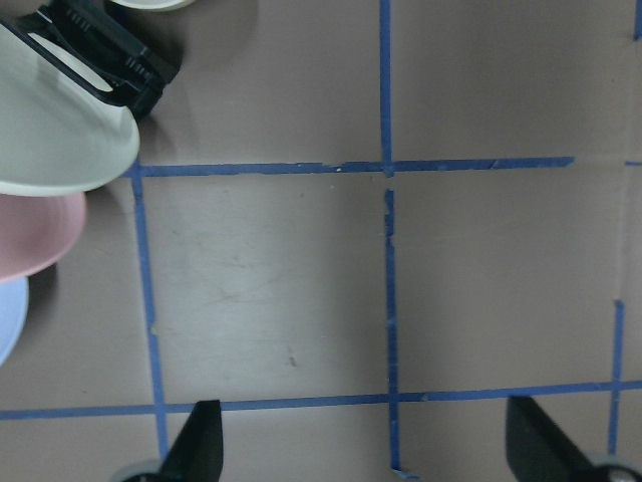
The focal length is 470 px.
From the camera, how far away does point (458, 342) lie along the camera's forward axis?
0.483 metres

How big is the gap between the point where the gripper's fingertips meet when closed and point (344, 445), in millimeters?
370

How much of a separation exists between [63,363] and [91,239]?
131mm

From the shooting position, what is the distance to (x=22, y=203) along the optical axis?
0.381m

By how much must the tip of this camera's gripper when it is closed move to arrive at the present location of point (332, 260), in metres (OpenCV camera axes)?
(-0.004, -0.040, 0.303)

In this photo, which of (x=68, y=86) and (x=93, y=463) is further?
(x=93, y=463)

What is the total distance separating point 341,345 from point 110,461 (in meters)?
0.270

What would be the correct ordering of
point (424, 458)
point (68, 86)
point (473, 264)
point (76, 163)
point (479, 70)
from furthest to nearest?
1. point (424, 458)
2. point (473, 264)
3. point (479, 70)
4. point (68, 86)
5. point (76, 163)

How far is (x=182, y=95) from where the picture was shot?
432mm

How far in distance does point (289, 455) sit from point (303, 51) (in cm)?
40.7

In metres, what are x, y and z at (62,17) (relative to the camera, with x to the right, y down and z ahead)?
(-0.215, -0.186, 0.382)

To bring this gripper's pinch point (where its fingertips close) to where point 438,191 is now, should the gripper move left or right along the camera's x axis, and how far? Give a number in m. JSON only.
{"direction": "right", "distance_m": 0.101}

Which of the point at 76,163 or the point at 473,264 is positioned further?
the point at 473,264

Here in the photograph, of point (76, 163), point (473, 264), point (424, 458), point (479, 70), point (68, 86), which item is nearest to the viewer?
point (76, 163)

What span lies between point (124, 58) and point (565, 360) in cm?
51.9

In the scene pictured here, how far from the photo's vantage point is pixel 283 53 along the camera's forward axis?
0.431 m

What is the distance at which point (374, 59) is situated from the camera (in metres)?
0.435

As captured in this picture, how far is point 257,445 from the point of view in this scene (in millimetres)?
490

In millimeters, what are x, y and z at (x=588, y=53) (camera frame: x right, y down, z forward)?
(253, -181, 443)

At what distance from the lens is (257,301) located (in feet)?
1.529

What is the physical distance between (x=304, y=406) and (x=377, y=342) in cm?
10.1

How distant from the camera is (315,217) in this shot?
456 millimetres

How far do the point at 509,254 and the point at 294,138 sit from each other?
0.244 metres

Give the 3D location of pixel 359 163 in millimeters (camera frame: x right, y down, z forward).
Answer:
(35, -77, 450)

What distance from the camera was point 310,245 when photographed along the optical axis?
46.0 centimetres

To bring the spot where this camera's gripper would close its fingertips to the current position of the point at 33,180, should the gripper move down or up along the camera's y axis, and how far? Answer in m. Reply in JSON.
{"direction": "up", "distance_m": 0.099}

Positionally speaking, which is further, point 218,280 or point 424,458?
point 424,458
